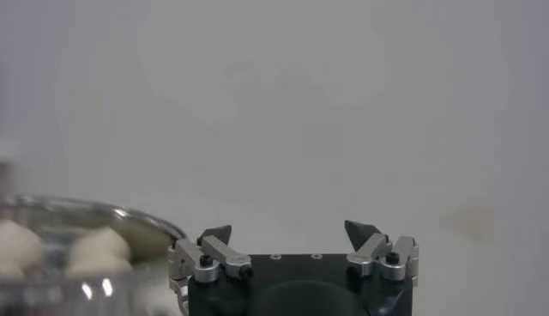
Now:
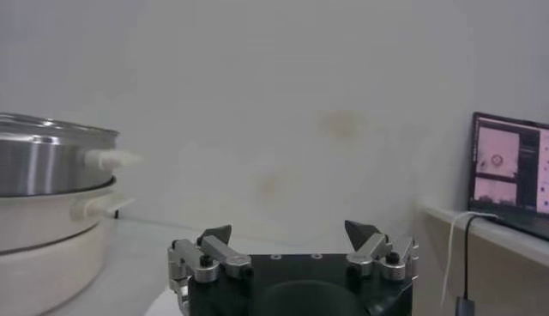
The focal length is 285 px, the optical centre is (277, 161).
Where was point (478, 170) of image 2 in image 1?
out of view
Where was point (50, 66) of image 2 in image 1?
[140, 136]
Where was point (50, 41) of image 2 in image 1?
[144, 113]
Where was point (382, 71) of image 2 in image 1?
[521, 141]
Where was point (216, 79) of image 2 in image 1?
[298, 151]
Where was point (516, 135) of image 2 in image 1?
out of view
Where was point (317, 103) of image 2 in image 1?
[425, 182]
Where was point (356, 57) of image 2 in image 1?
[480, 124]
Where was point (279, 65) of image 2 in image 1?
[374, 135]
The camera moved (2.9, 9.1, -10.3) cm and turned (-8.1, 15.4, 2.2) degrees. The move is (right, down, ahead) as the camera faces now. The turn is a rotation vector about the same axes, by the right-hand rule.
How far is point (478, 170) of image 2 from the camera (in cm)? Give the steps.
In image 1: out of view, so can't triangulate
Estimated depth ≈ 70.5 cm
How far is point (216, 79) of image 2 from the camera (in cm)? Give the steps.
In image 1: (298, 151)
Lens distortion: small
Without the rotation = (298, 151) rotated by (8.1, -15.4, -2.2) degrees = (219, 110)
Disparity in y = 110 - 79 = 31 px
Pixels from centre = 110 - 161 = -51 px
Depth = (focal length * move down - pixels from centre * move ahead) / disparity = (285 * 9.1 - (-51) * (-10.3)) / 31 = (2593.5 - 525.3) / 31 = 2068.2 / 31 = 66.7 cm
